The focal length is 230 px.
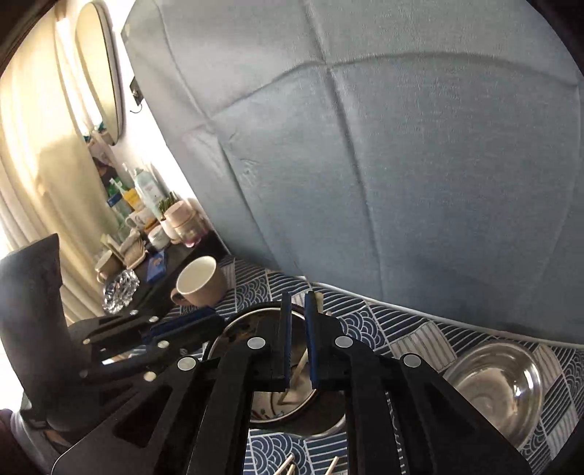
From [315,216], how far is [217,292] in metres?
0.257

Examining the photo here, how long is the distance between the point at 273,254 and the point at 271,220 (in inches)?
3.63

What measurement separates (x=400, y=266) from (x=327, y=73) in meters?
0.212

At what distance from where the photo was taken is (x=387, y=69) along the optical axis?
0.111 meters

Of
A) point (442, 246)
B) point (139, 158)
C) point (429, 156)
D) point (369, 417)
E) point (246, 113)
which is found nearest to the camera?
point (369, 417)

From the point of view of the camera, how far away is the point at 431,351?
229mm

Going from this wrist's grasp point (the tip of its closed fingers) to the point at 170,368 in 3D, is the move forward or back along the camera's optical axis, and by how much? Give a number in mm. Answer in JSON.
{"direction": "back", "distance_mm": 68}

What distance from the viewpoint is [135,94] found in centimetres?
31.2

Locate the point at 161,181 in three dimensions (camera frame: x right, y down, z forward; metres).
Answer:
(-0.359, -0.169, 0.527)

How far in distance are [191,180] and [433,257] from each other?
1.418 feet

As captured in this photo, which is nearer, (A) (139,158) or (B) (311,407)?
(B) (311,407)

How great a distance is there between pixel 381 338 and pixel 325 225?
175 mm

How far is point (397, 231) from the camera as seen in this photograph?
0.679 ft

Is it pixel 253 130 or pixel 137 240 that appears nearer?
pixel 253 130

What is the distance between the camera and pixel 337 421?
0.202 m

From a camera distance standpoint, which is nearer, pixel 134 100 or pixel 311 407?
pixel 311 407

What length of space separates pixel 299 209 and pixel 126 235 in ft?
2.370

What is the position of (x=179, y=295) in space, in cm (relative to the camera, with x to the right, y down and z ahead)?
(-23.9, 11.2, 43.0)

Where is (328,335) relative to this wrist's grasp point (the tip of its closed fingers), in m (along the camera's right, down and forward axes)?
(0.014, 0.002, -0.042)

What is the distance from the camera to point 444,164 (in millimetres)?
134

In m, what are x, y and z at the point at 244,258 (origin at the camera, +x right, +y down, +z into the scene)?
(-0.108, 0.036, 0.505)

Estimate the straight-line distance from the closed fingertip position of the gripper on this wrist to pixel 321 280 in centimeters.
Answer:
24.9

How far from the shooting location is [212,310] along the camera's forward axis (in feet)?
0.514

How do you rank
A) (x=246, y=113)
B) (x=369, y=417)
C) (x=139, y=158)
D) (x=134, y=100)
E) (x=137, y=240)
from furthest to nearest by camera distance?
(x=137, y=240)
(x=139, y=158)
(x=134, y=100)
(x=246, y=113)
(x=369, y=417)

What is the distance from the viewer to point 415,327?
10.47 inches

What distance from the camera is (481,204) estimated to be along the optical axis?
0.428ft

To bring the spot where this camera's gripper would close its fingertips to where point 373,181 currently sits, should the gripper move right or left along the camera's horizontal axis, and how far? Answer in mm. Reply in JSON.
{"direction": "right", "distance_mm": 71}
